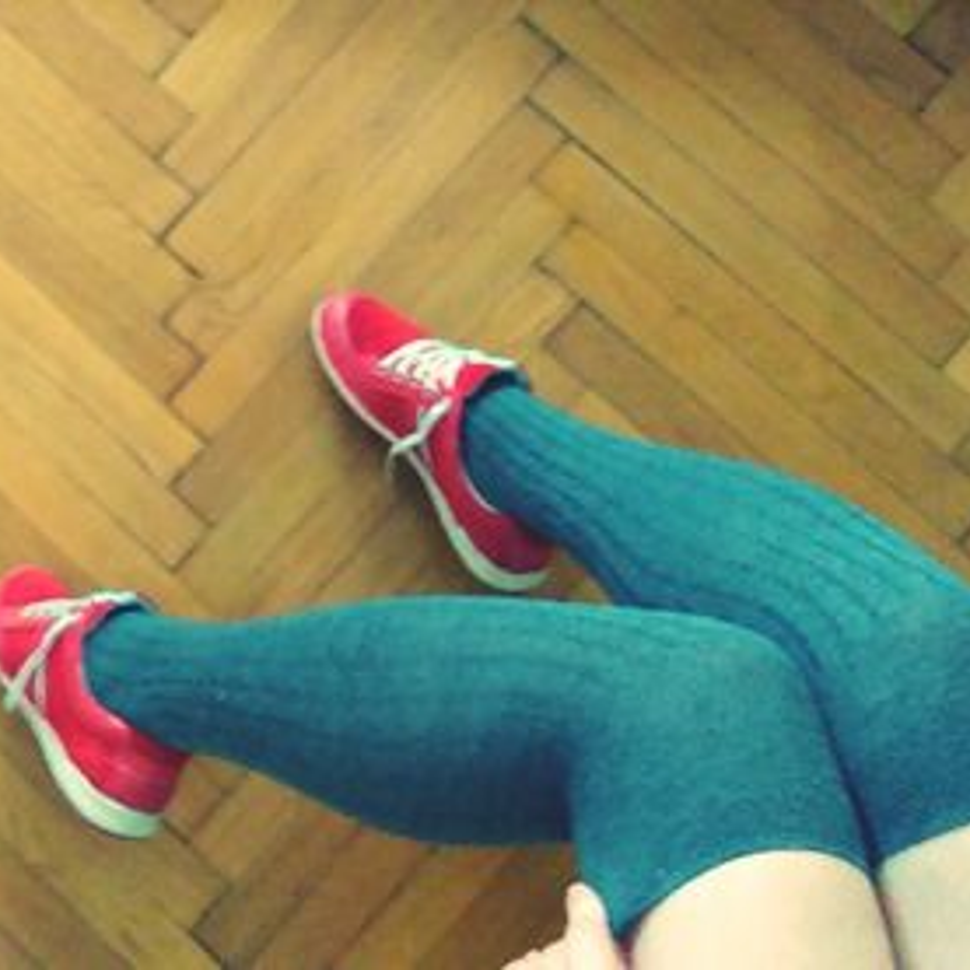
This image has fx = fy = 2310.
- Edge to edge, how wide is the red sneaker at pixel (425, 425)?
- around 11 cm
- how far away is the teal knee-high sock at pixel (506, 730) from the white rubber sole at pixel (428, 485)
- around 40 cm
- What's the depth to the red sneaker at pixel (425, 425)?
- around 160 cm
